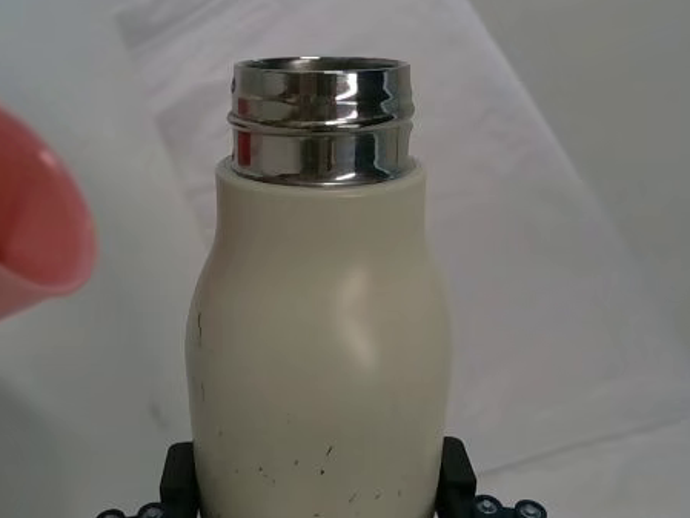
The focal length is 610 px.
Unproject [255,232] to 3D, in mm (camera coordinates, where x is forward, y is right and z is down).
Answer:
(121, -18, -5)

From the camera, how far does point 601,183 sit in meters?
0.723

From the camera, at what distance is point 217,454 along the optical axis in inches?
5.48

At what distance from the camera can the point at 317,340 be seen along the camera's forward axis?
0.122m

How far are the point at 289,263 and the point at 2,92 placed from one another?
12.40 inches

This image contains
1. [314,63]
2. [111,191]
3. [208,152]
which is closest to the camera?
[314,63]

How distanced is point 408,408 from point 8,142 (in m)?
0.154

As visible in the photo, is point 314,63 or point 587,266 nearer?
point 314,63

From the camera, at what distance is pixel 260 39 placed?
2.067 ft

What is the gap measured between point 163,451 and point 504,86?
0.426 m

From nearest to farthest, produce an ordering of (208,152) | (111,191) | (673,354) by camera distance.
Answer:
1. (111,191)
2. (673,354)
3. (208,152)

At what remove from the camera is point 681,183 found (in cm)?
69.8

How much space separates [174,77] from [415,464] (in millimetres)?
598

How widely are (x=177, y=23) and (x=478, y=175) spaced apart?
37.5 centimetres

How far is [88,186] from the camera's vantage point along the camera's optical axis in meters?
0.390

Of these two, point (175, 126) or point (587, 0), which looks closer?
point (175, 126)

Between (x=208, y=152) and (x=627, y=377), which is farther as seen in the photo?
(x=208, y=152)

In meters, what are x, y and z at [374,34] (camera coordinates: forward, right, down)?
(0.599, 0.028, -0.220)

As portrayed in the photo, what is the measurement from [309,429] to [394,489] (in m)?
0.029

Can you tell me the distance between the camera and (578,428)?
0.486 m

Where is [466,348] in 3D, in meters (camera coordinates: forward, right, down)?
(0.521, 0.101, 0.075)

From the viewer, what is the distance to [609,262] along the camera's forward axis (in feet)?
1.666

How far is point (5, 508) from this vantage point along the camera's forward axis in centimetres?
21.5
